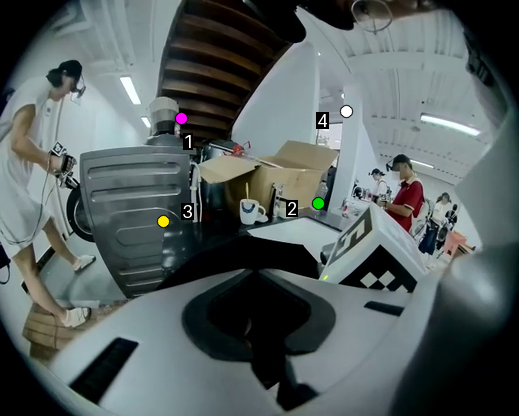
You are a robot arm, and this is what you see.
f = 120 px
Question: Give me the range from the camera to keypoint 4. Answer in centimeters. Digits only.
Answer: 131

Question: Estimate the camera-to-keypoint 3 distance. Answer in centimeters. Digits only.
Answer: 48

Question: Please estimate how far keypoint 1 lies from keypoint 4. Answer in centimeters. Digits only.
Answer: 257

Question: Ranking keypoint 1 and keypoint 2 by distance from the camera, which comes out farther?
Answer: keypoint 1

